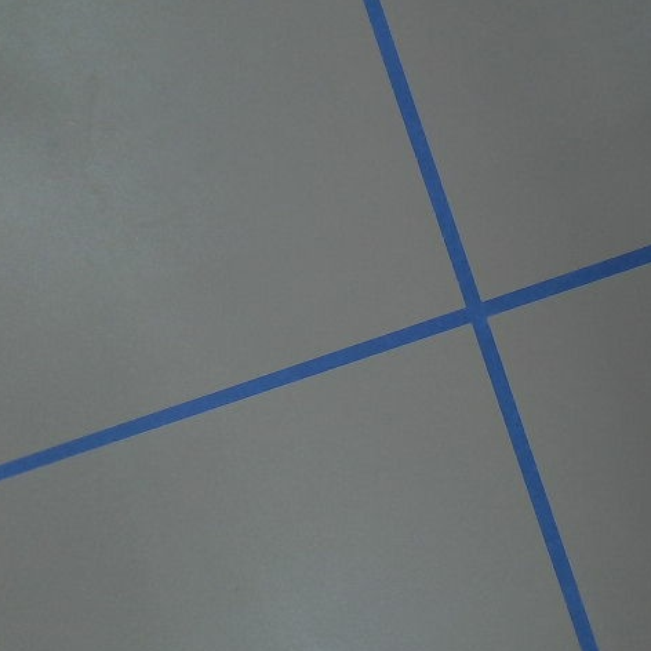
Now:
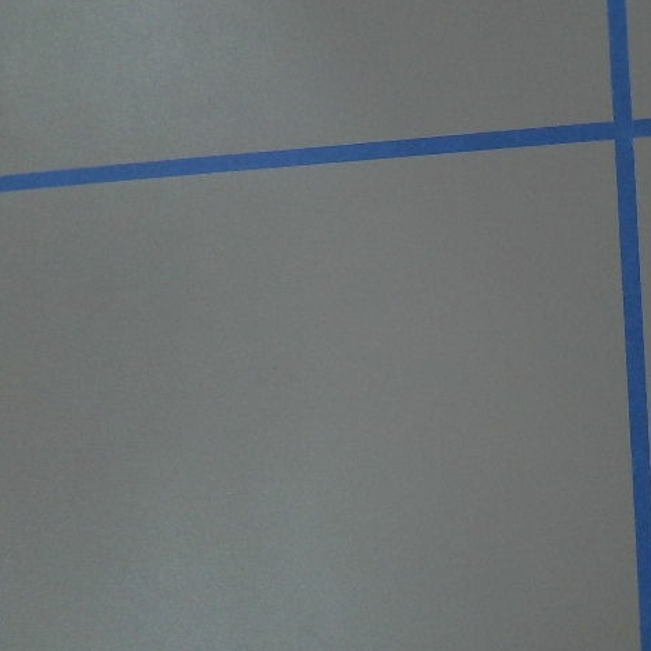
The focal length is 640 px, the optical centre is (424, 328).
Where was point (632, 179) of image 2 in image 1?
[495, 352]
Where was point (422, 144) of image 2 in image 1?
[312, 365]
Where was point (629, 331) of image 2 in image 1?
[530, 481]
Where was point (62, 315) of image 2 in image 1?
[49, 583]
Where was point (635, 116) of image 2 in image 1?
[482, 299]
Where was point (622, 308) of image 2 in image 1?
[518, 463]
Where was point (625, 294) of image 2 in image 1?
[517, 450]
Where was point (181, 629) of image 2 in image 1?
out of view
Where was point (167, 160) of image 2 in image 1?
[102, 430]
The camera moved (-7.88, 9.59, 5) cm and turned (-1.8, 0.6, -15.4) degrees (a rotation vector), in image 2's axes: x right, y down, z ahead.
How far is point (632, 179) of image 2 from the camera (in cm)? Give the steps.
Same point in image 1: (495, 352)
Lens distortion: small
With the camera's turn undone = (495, 352) rotated by (1.8, -0.6, 15.4) degrees = (482, 349)
Parallax in y = 349 - 179 = 170 px
Pixels from centre = 349 - 328 = 21 px
Depth = (focal length · move down - pixels from centre · move ahead) / parallax = (640 · 9.59 - 21 · 5) / 170 = (6137.6 - 105) / 170 = 6032.6 / 170 = 35.5 cm
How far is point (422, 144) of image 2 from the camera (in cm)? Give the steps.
Same point in image 1: (312, 365)
Lens distortion: small
With the camera's turn undone = (312, 365) rotated by (1.8, -0.6, 15.4) degrees = (302, 313)
Parallax in y = 313 - 144 = 169 px
Pixels from centre = 313 - 328 = -15 px
Depth = (focal length · move down - pixels from centre · move ahead) / parallax = (640 · 9.59 - (-15) · 5) / 169 = (6137.6 - (-75)) / 169 = 6212.6 / 169 = 36.8 cm
